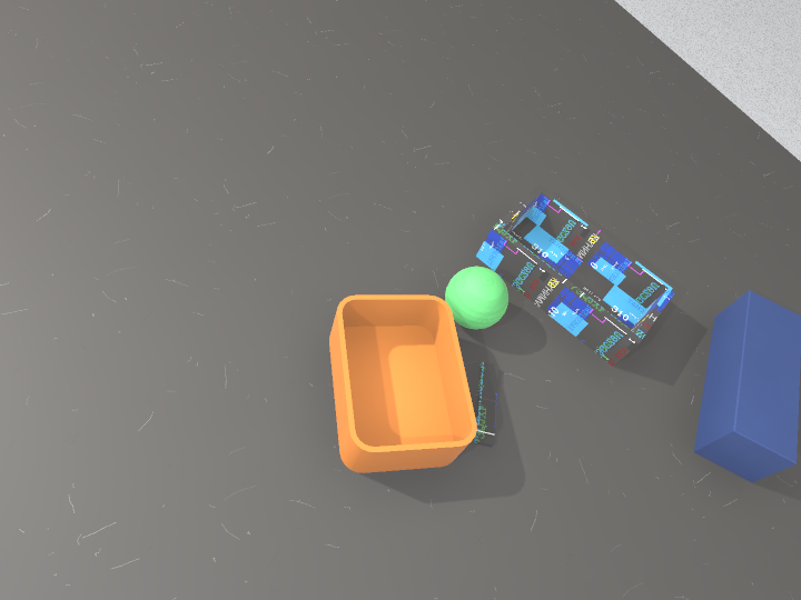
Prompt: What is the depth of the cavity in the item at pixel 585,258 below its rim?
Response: approximately 31 mm

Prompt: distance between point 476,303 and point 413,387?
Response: approximately 72 mm

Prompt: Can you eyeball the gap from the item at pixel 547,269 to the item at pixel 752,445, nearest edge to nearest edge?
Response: approximately 53 mm

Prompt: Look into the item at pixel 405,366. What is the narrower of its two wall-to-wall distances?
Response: approximately 72 mm

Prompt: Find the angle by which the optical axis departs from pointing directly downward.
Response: approximately 36°

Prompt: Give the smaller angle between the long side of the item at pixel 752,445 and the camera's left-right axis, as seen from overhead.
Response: approximately 65°

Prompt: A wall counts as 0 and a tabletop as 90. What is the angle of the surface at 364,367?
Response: approximately 90°

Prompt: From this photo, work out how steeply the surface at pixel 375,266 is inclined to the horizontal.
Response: approximately 0°

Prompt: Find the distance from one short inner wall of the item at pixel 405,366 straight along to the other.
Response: approximately 100 mm

